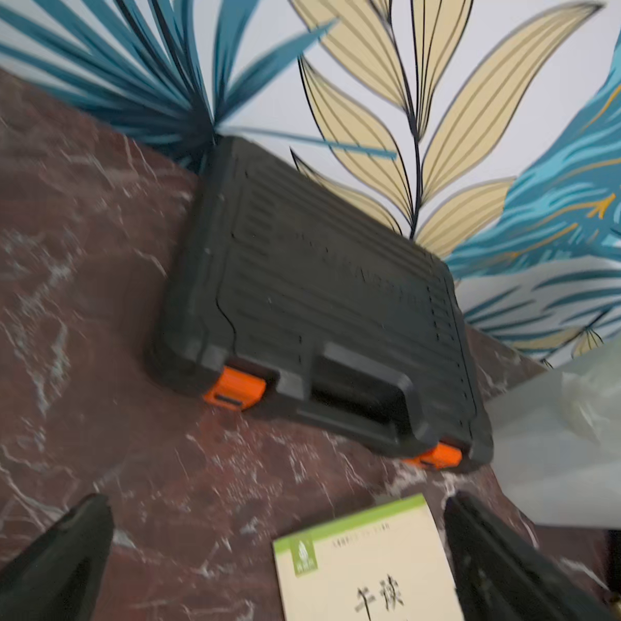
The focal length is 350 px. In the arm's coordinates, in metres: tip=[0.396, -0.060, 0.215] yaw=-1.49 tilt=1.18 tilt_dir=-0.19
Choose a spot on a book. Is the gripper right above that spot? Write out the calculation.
Book: pixel (363, 567)
Going straight down, the gripper lands at: (117, 550)
Offset right in the picture ≈ 0.204 m
Offset up in the picture ≈ -0.008 m
Picture right, in the arm's axes = (cos(yaw), sin(yaw)) = (cos(-1.49), sin(-1.49)) = (0.081, -0.997)
Picture up, in the arm's axes = (-sin(yaw), cos(yaw)) = (0.997, 0.081)
Move = offset right · picture right + offset up · picture up = 0.204 · (0.081, -0.997) + (-0.008) · (0.997, 0.081) = (0.009, -0.204) m
Goal = tip + move = (0.396, -0.060) + (0.009, -0.204) = (0.405, -0.264) m
Distance to move = √(0.009² + (-0.204)²) = 0.204 m
Lined up (within 0.02 m)? 0.204 ≥ 0.02, so no
